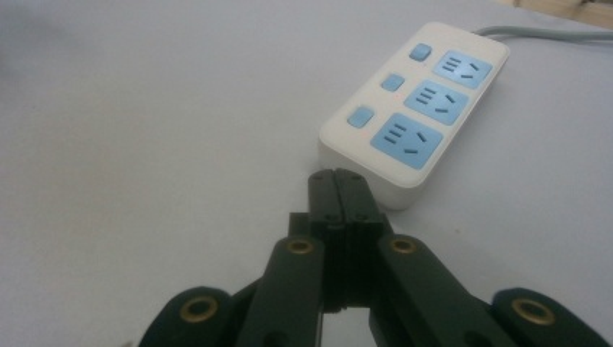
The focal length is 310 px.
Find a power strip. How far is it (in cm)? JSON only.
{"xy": [388, 133], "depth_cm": 19.3}
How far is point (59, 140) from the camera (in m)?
0.238
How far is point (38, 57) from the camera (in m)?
0.300
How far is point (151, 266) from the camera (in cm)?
18.1
